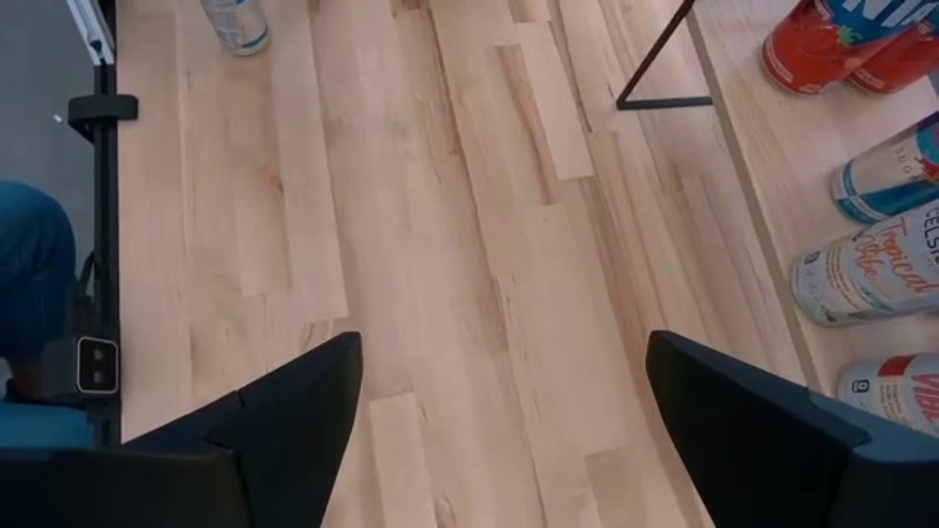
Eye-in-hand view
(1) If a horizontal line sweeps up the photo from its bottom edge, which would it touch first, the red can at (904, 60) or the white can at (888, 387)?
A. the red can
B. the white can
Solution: B
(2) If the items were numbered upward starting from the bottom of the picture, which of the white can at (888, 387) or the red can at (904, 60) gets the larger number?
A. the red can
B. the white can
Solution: A
